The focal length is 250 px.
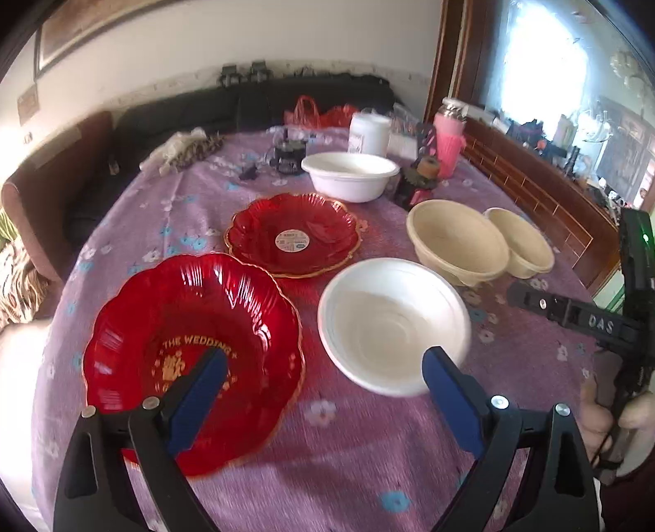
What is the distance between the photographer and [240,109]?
1.16 m

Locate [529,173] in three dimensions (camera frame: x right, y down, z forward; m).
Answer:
(0.863, -0.406, 0.776)

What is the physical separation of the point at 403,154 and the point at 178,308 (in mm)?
588

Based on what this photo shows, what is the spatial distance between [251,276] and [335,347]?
0.321 feet

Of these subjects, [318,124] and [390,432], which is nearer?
[390,432]

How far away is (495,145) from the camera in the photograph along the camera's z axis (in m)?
0.94

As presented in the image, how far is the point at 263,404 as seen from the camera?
0.551 feet

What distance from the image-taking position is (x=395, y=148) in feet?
1.89

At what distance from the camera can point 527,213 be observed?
837 millimetres

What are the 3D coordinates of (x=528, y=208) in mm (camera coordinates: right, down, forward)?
(869, -262, 828)

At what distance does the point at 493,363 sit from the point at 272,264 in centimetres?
27.3

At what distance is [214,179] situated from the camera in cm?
43.4

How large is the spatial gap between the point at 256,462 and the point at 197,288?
0.17 metres

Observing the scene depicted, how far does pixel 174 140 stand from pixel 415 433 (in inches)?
28.38

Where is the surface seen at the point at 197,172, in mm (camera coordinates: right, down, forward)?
(-271, -199, 458)

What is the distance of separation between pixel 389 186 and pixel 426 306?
0.909ft

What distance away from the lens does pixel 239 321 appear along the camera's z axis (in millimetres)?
227

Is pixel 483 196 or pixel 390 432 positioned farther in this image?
pixel 483 196

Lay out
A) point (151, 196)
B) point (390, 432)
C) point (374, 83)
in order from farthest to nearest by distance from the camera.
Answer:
point (374, 83), point (151, 196), point (390, 432)

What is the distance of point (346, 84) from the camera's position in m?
1.24

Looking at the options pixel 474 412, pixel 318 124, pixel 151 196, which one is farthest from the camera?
pixel 318 124

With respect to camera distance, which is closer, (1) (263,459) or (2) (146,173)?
(1) (263,459)

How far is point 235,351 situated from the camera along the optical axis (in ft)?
0.69
